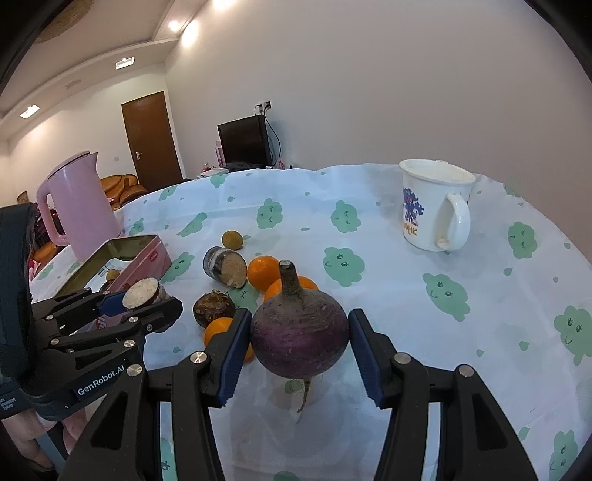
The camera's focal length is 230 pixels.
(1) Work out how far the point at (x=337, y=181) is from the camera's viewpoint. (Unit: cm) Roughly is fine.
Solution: Roughly 35 centimeters from the viewpoint.
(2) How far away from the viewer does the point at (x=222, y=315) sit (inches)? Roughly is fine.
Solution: It's about 7 inches away.
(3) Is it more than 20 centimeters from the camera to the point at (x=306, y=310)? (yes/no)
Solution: No
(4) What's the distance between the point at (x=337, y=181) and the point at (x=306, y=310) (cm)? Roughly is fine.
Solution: Somewhere around 30 centimeters.
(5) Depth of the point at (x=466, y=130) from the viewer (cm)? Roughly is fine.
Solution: 73 centimeters.
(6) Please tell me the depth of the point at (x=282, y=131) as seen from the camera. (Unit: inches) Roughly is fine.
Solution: Somewhere near 63 inches.
